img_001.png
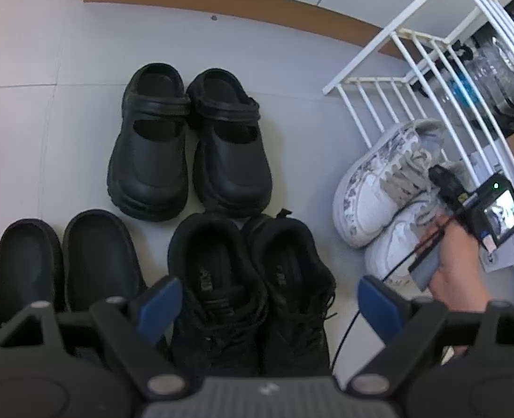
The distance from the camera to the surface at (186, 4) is 62.1 cm.
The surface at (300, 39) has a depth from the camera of 73.6 cm.
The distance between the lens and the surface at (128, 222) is 46.2 cm.
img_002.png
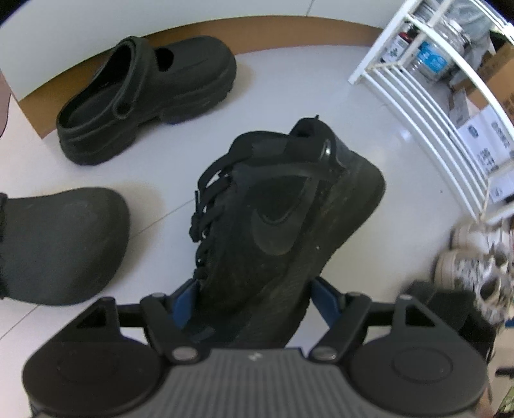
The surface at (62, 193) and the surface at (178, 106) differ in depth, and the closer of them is the surface at (62, 193).
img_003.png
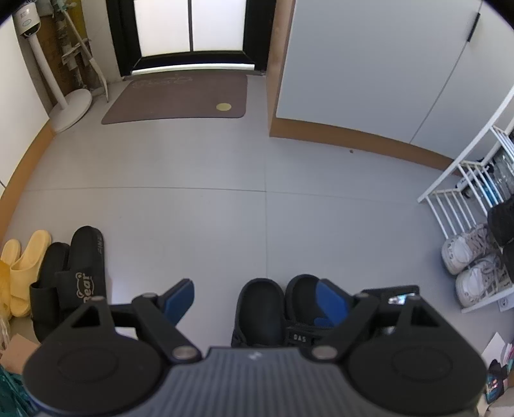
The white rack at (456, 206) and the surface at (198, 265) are 93.8 cm apart.
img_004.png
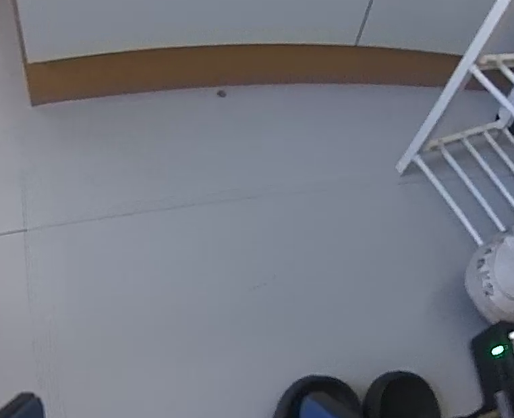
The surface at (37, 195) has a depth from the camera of 57.8 cm.
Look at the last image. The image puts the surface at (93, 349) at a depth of 47.8 cm.
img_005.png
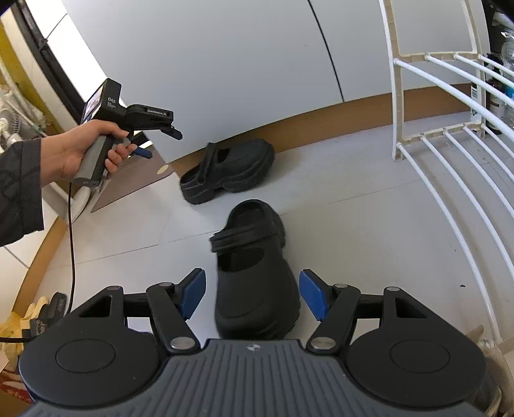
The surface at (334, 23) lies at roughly 34.0 cm from the camera.
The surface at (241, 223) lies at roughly 40.2 cm from the camera.
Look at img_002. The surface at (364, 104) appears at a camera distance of 39.6 cm.
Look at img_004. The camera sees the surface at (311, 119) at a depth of 75.1 cm.
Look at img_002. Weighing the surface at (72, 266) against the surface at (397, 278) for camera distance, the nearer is the surface at (72, 266).
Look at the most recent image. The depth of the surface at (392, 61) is 28.5 cm.
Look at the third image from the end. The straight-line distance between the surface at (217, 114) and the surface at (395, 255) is 73.0 cm.
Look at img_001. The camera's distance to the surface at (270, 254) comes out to 46.9 cm.
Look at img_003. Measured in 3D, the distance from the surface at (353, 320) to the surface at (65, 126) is 114.2 cm.
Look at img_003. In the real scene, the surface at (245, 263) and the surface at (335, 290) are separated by 40.2 cm, point to point.
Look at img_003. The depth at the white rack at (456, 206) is 66.7 cm.
